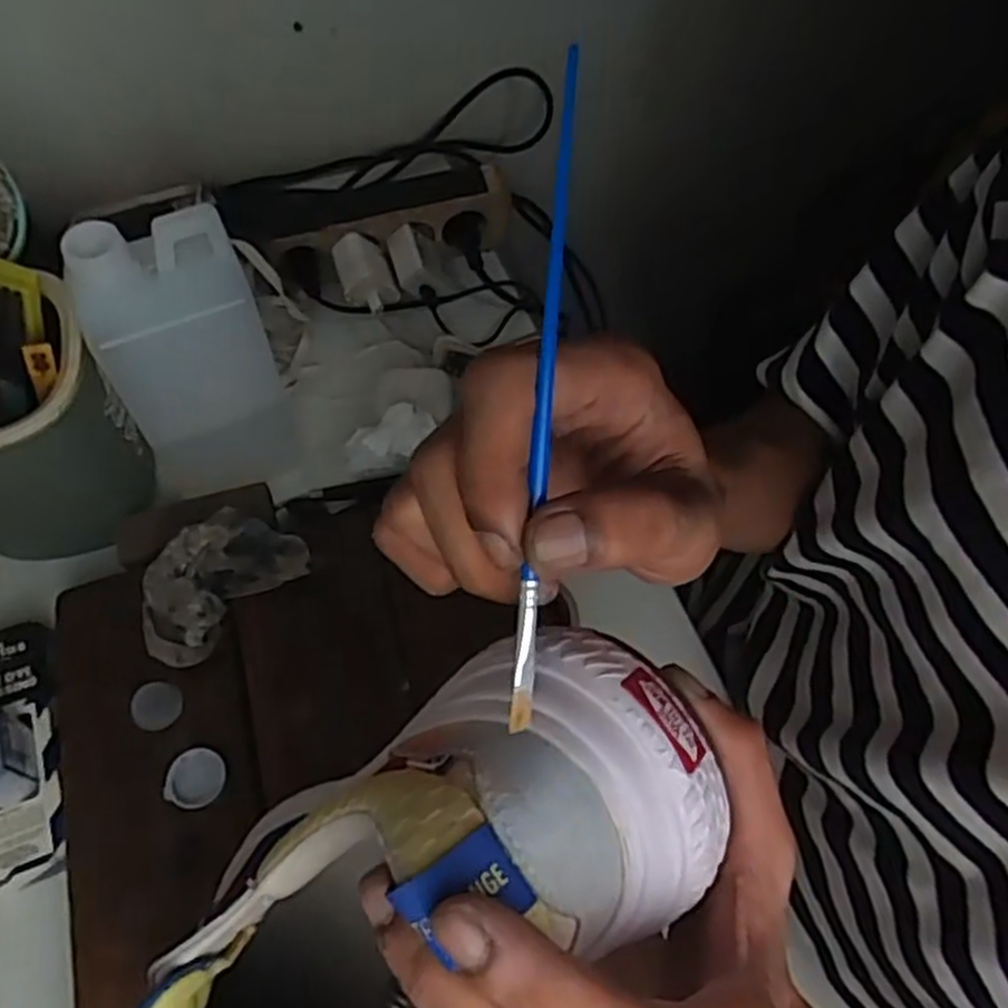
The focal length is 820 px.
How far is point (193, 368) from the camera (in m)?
0.464
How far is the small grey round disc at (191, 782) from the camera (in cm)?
43.8
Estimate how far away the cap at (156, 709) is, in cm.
45.8
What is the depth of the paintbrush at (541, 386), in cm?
20.2
